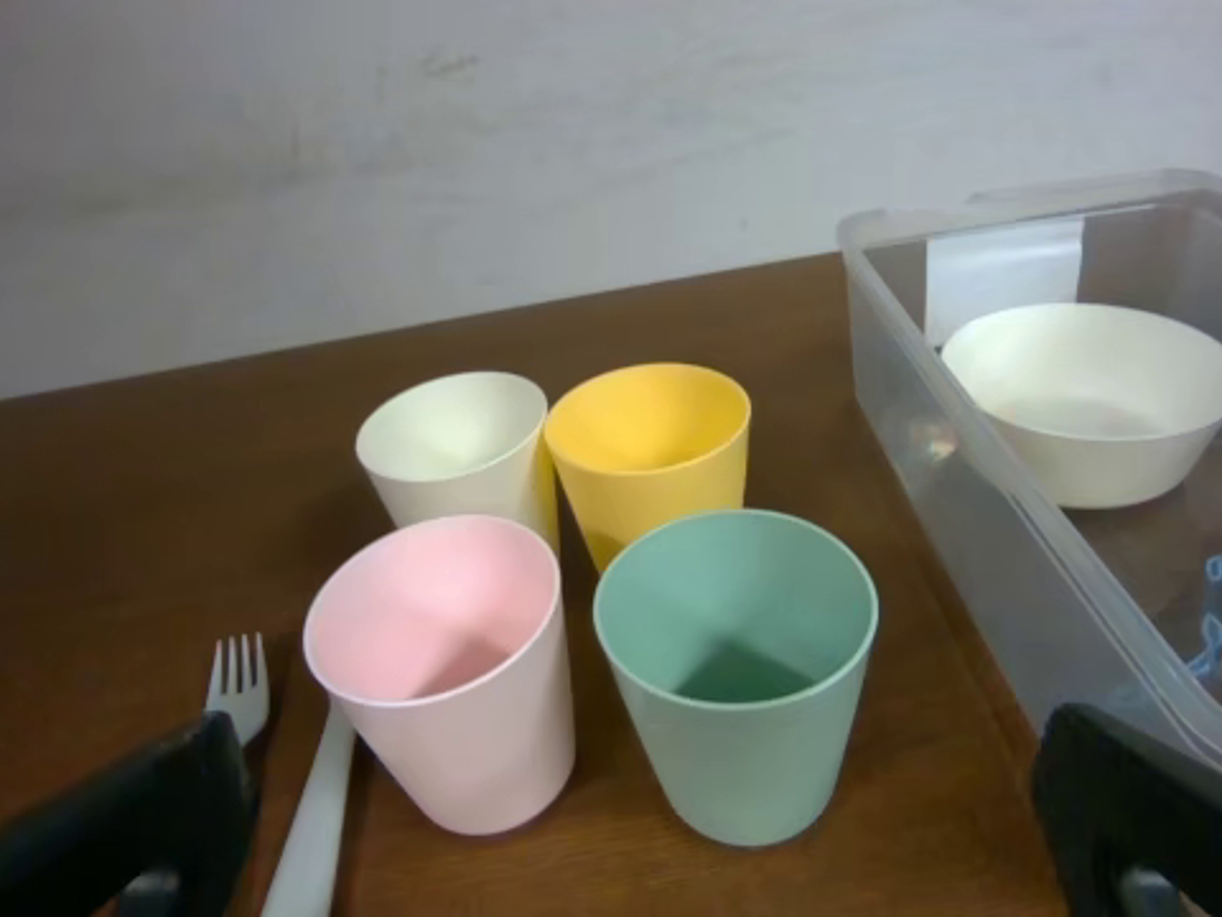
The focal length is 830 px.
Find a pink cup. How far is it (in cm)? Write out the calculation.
Position in the image: (436, 658)
Endpoints: (423, 522), (454, 831)
Apparent span = √((454 − 423)² + (831 − 522)²) = 311 px
True span ≈ 9.9 cm
Distance = focal length × true span ÷ apparent span = 830 × 9.9 ÷ 311 = 26.4 cm
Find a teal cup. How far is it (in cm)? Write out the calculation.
Position in the image: (737, 594)
Endpoints: (697, 515), (817, 815)
Apparent span = √((817 − 697)² + (815 − 515)²) = 323 px
True span ≈ 9.8 cm
Distance = focal length × true span ÷ apparent span = 830 × 9.8 ÷ 323 = 25.2 cm
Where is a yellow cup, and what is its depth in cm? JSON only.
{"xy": [653, 421], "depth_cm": 34.6}
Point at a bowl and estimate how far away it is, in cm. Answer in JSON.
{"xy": [1103, 385], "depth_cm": 39.6}
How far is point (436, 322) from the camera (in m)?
0.61
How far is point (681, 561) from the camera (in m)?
0.26
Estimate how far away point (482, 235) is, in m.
0.58
